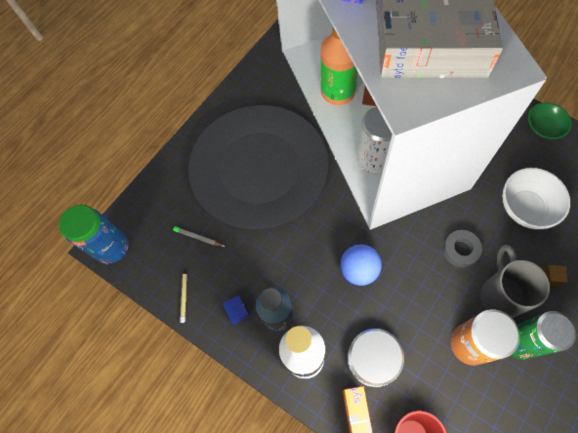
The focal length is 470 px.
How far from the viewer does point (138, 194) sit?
0.879 m

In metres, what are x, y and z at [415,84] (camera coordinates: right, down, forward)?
(0.152, -0.159, 0.563)

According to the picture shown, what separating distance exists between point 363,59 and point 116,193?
148.3cm

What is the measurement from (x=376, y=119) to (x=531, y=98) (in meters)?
0.241

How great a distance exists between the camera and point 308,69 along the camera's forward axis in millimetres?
953

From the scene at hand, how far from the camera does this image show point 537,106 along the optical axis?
0.876m

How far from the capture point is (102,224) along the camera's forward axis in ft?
2.438

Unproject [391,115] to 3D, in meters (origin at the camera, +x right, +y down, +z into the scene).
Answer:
(0.119, -0.118, 0.549)

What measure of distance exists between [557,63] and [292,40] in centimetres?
155.1

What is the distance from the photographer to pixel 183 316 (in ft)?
2.570

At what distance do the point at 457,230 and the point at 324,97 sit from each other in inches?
14.08

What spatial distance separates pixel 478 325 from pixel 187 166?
0.571 m

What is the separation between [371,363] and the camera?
70.8cm

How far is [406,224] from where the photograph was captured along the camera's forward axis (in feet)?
2.703

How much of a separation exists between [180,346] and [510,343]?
1.234 m

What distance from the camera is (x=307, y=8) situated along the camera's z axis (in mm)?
897

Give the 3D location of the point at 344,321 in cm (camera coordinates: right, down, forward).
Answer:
(9.0, 17.1, 76.9)

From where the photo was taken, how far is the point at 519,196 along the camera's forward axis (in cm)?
82.6
